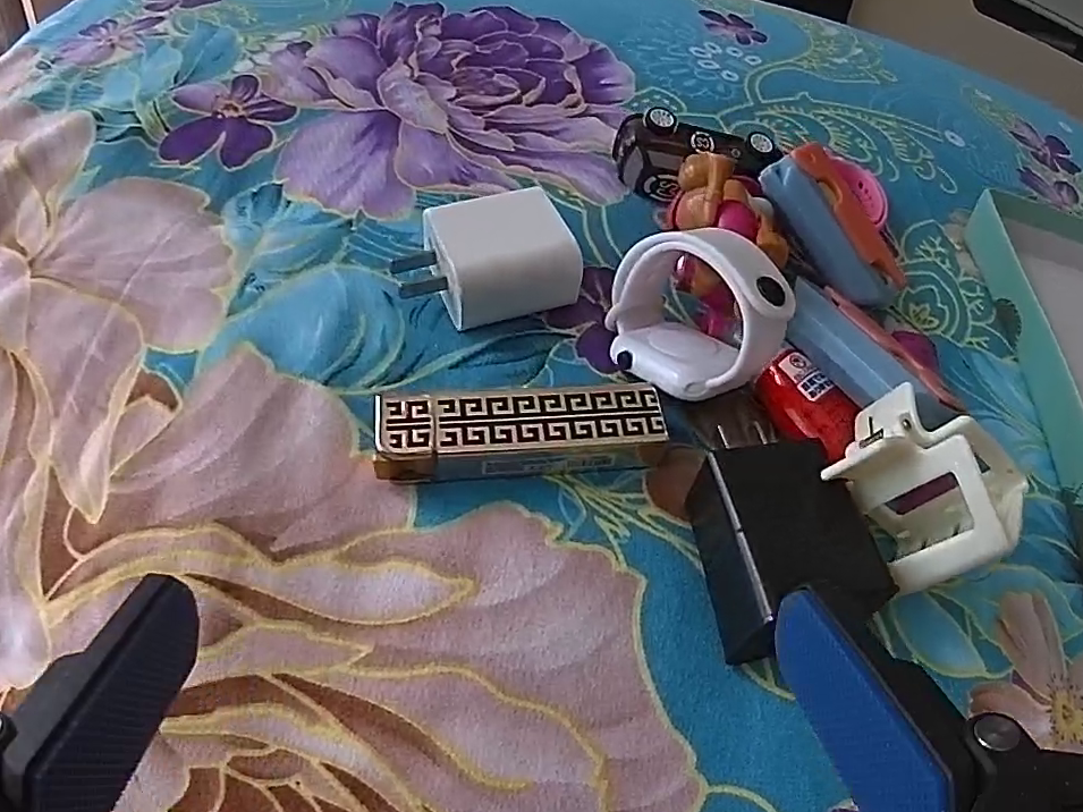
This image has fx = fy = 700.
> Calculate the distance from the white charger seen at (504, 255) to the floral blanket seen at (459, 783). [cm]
The distance is about 15.1 centimetres.
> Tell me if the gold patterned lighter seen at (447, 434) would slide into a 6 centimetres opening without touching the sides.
yes
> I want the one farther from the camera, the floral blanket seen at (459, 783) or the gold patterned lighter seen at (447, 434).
The gold patterned lighter.
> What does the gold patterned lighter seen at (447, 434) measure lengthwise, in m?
0.079 metres or so.
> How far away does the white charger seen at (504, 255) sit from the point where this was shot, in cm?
Somewhere near 21.5 centimetres.
